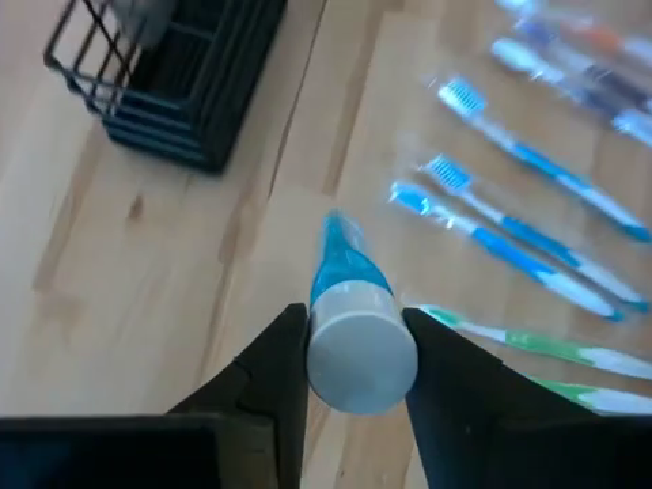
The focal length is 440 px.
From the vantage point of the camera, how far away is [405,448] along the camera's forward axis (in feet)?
0.99

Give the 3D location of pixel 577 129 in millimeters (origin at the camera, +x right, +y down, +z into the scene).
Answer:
(208, -94, 367)

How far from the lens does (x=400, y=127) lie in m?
0.35

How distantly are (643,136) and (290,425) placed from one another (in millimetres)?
425

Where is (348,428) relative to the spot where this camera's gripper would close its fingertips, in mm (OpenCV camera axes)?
(8, 106, 190)

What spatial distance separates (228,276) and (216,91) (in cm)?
12.3

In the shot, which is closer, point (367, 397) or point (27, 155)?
point (367, 397)

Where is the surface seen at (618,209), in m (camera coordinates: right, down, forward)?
(0.232, -0.027, 0.353)

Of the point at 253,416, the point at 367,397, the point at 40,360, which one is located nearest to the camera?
the point at 253,416

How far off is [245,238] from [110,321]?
0.11 meters

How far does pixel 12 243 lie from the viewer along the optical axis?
0.954 feet

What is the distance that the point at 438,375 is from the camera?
0.255 feet

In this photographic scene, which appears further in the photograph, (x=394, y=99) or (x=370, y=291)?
(x=394, y=99)

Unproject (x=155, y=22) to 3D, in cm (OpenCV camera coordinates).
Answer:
(-10.2, -13.3, 26.1)

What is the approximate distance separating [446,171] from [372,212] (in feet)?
0.22

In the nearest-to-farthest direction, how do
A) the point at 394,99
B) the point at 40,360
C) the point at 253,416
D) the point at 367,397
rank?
the point at 253,416 < the point at 367,397 < the point at 40,360 < the point at 394,99

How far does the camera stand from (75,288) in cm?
29.1

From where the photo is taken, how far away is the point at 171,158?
0.31 meters

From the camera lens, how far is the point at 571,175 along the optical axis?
0.35 meters

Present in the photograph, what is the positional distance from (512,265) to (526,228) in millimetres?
31

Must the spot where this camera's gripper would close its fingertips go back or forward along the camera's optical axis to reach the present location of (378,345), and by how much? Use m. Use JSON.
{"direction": "back", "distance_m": 0.021}

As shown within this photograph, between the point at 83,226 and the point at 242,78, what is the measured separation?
0.15 m

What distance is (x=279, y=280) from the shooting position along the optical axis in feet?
1.02

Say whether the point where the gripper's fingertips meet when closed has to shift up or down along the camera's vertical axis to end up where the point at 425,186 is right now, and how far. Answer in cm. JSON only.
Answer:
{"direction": "up", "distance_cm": 6.4}

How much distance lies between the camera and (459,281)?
0.33 m

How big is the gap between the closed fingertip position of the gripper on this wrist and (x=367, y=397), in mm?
22

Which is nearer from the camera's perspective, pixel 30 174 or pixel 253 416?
pixel 253 416
